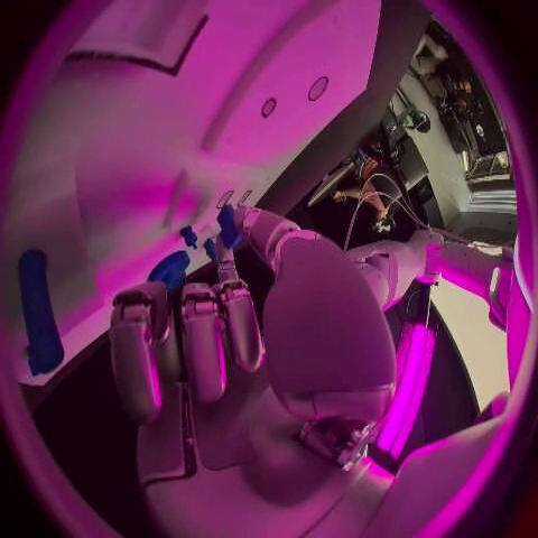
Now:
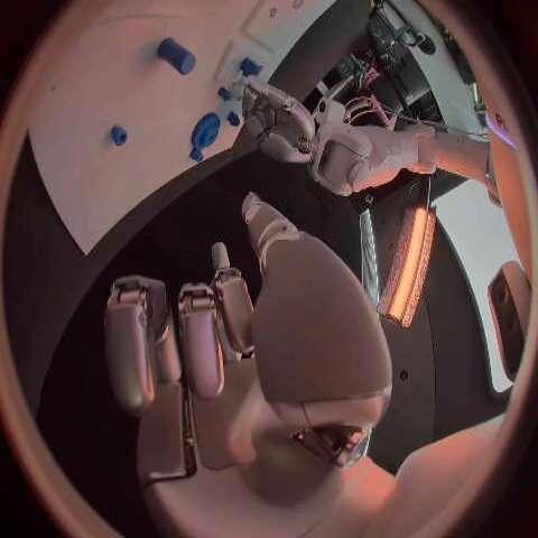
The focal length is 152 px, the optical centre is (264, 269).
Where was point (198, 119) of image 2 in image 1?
[154, 265]
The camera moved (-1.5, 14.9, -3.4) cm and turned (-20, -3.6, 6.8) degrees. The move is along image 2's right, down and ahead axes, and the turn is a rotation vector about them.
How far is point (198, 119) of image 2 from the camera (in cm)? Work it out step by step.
Same point in image 1: (154, 265)
Lens distortion: too large to triangulate
Estimated depth ≈ 18.1 cm
